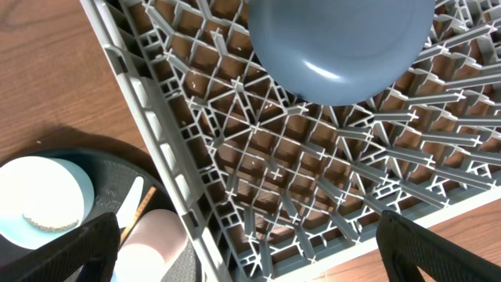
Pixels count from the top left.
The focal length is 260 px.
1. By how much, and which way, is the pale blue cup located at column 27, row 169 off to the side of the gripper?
29.3cm to the left
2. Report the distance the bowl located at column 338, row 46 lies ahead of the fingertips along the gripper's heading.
18.8cm
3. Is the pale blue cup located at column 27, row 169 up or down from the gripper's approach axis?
down
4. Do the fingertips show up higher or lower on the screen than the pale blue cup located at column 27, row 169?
lower
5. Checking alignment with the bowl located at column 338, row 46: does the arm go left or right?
right
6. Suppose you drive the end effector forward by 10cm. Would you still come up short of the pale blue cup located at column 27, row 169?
yes
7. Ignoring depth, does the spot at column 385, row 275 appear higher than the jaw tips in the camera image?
no
